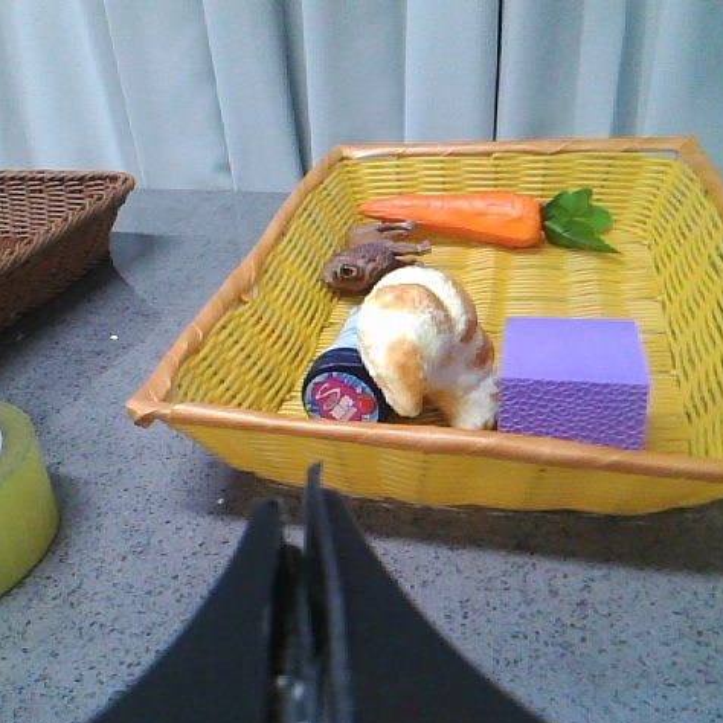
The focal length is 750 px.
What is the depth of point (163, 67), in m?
0.79
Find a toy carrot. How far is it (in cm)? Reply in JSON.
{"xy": [493, 217], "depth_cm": 56.4}
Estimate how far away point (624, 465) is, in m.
0.28
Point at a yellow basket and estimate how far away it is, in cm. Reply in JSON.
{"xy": [693, 270], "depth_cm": 46.7}
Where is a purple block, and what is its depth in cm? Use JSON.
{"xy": [574, 372], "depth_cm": 32.5}
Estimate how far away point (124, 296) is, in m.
0.60
